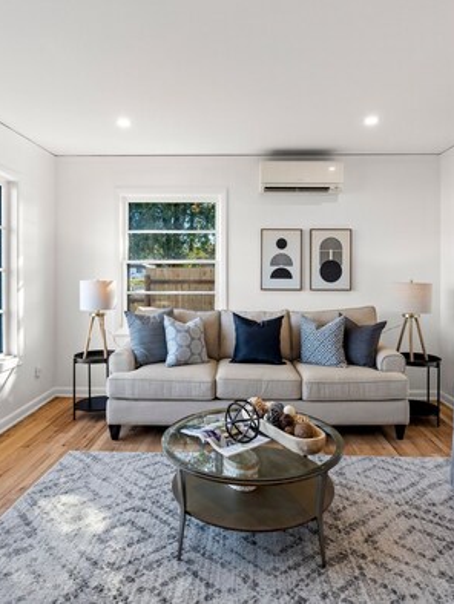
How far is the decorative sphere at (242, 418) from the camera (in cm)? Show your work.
Edge pixels: (241, 399), (241, 444)
True size ≈ 24.4 cm
Size in the image = 444 − 399 = 45 px
Focal length ≈ 420 px
Distance from the camera = focal length × true size / size in the image = 420 × 24.4 / 45 = 227.7 cm
